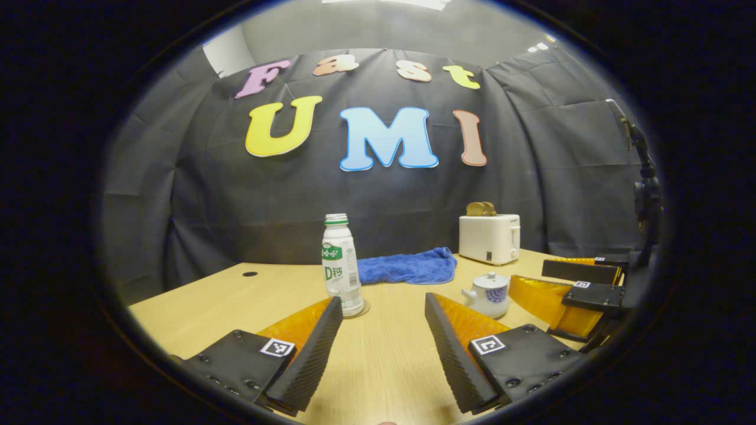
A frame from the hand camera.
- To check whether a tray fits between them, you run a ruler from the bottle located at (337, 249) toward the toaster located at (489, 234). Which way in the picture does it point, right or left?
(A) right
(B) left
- (A) right
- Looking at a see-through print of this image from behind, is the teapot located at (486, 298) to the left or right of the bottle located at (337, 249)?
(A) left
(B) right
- (A) left
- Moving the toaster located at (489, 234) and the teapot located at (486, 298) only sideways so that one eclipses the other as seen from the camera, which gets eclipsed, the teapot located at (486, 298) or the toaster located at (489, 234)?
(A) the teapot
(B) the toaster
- (B) the toaster
